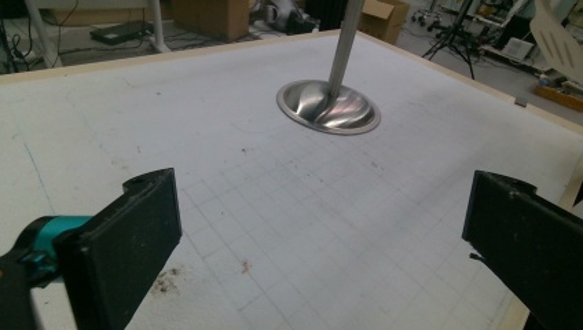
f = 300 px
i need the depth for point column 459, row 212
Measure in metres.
0.300

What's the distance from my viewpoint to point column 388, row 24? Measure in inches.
95.9

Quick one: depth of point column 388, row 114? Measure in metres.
0.433

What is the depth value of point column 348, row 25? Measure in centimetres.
35.4

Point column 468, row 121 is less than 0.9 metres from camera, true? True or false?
true

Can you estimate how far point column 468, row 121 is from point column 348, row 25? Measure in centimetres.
24.9

